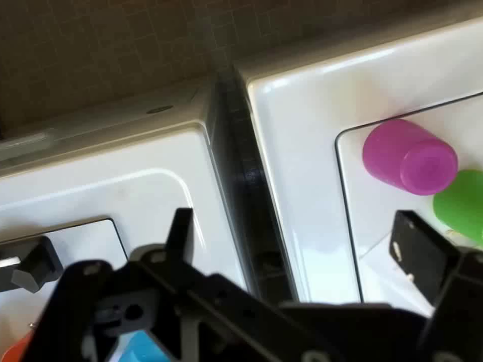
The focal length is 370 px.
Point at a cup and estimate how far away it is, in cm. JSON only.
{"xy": [410, 159], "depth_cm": 35.1}
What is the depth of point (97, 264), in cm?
10.8
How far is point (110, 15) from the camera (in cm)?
126.1
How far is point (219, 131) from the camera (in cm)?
57.0
